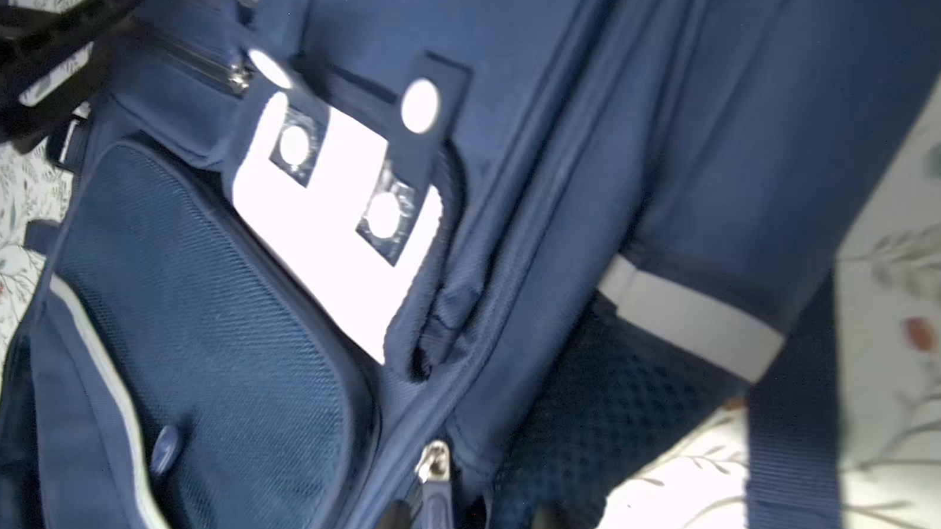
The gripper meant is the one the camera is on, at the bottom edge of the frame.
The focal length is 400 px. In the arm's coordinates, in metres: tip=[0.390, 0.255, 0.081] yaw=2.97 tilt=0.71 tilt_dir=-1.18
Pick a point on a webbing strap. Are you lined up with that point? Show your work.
Webbing strap: pixel (794, 442)
Where the gripper would land if it went straight down: (488, 508)
Gap right in the picture ≈ 0.080 m
Gap up in the picture ≈ 0.010 m
Picture right, in the arm's axes = (cos(yaw), sin(yaw)) = (cos(2.97), sin(2.97)) = (-0.985, 0.171)
Picture up, in the arm's axes = (-sin(yaw), cos(yaw)) = (-0.171, -0.985)
Move = gap right · picture right + gap up · picture up = 0.080 · (-0.985, 0.171) + 0.010 · (-0.171, -0.985) = (-0.081, 0.004) m
New position = tip + move = (0.390, 0.255) + (-0.081, 0.004) = (0.309, 0.259) m
Distance to move = √((-0.081)² + 0.004²) = 0.081 m
Lined up (within 0.02 m)? 0.081 ≥ 0.02, so no
